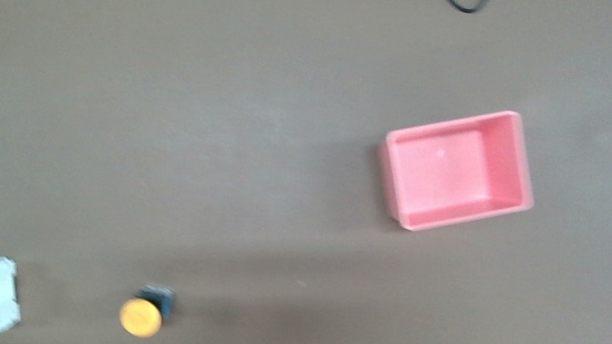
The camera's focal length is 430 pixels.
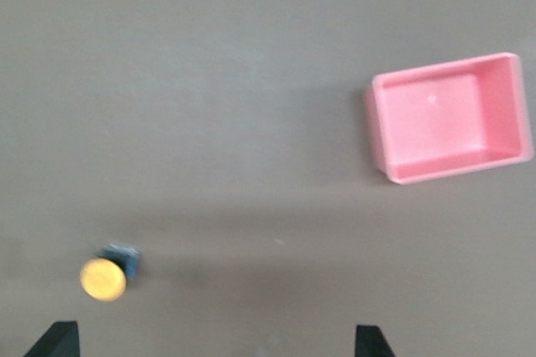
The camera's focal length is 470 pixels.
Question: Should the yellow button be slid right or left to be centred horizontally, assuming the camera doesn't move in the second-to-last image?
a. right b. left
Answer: a

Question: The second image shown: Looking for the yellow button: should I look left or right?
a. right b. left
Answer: b

